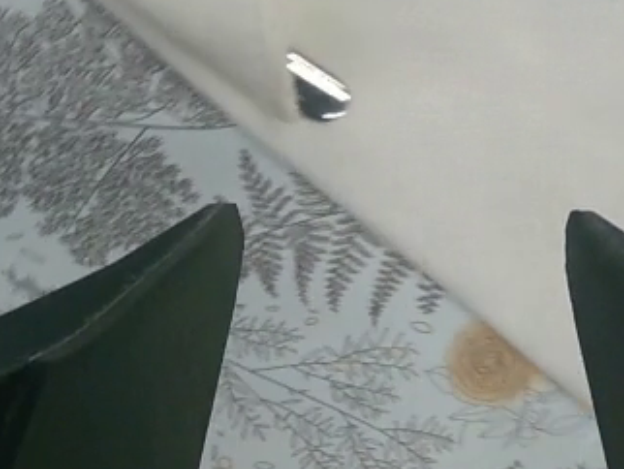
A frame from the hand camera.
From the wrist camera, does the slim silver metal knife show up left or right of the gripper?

left

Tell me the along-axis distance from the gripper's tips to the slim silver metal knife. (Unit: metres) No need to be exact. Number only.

0.12

